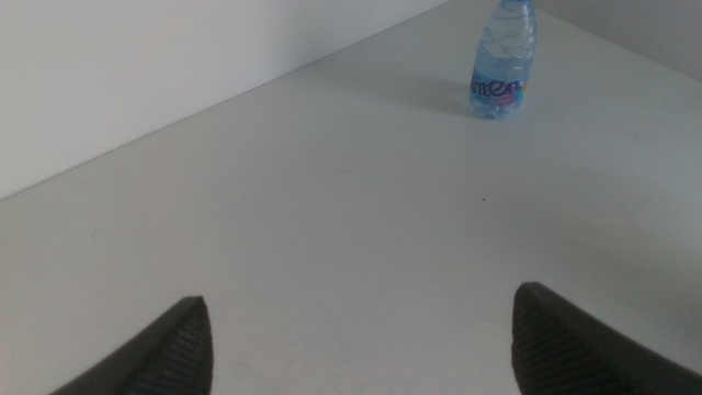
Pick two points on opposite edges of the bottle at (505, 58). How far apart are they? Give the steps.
Physical span ≈ 6.3 cm
Edges: (476, 53), (532, 64)
Apparent span = √((532 - 476)² + (64 - 53)²) = 57 px
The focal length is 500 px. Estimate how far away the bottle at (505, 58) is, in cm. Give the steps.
Distance from the camera = focal length · physical span / apparent span = 500 · 6.3 / 57 = 55.3 cm
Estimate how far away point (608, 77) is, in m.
0.655
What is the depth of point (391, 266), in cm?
47.2
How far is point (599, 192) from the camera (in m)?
0.521
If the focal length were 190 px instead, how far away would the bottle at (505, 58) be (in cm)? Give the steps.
Distance from the camera = focal length · physical span / apparent span = 190 · 6.3 / 57 = 21.0 cm
